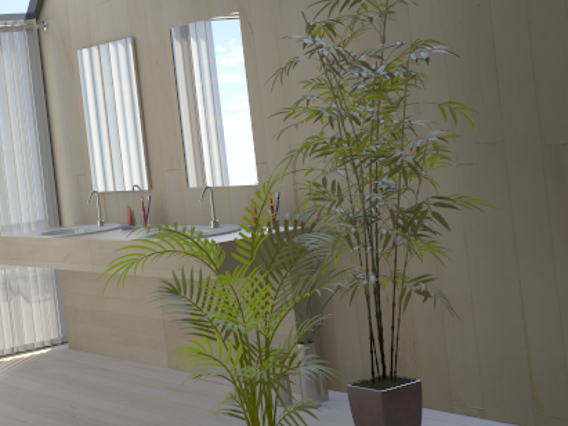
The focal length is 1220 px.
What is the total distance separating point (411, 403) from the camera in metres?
4.64

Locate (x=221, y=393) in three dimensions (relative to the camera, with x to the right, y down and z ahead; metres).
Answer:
(-0.31, 0.88, 6.00)

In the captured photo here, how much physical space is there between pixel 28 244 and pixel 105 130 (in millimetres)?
808

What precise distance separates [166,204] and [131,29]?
3.31ft

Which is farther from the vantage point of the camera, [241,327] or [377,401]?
[377,401]

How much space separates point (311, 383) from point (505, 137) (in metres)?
1.48

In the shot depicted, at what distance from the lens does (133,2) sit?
6.80 m

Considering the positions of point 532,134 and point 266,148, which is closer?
point 532,134

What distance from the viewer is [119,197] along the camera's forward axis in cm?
722

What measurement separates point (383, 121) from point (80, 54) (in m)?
3.32

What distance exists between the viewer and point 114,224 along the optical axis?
23.4 feet

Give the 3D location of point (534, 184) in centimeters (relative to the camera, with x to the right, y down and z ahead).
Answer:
(93, -11, 468)

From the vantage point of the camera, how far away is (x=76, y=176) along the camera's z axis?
25.0 feet

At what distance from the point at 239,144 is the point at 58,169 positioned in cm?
205

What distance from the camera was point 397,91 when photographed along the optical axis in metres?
4.83

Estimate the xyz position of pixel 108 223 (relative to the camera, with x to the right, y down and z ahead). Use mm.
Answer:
(-1065, 62, 7368)

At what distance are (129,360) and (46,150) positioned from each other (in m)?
1.52

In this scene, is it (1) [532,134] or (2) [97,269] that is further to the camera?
(2) [97,269]

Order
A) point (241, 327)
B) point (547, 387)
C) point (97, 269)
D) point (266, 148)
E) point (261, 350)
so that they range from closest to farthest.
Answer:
point (241, 327) → point (261, 350) → point (547, 387) → point (266, 148) → point (97, 269)

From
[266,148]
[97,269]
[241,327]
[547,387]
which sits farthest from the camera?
[97,269]

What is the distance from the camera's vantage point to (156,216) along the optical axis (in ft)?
22.6

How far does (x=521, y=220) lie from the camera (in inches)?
187

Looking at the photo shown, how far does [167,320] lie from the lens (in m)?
6.69
